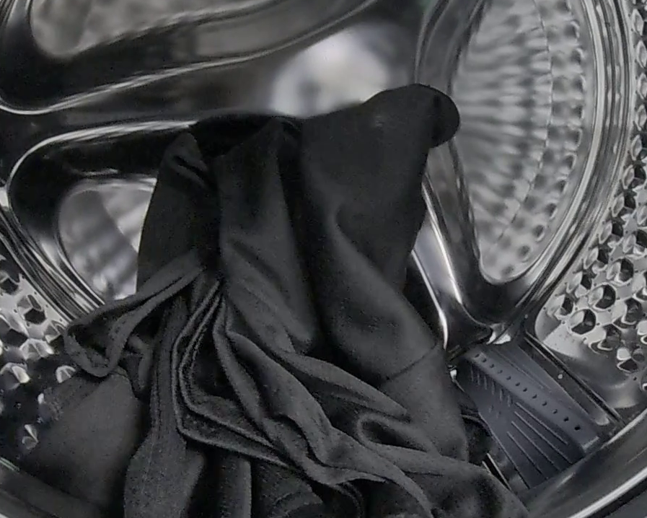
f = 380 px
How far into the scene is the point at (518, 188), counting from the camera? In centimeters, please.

29.8 centimeters

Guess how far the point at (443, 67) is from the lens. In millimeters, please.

235 millimeters

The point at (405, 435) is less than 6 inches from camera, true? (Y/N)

Y

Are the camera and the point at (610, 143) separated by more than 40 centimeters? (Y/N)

N

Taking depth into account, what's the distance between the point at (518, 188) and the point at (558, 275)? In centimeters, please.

9.5 centimeters

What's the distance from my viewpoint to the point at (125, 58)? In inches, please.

8.8 inches

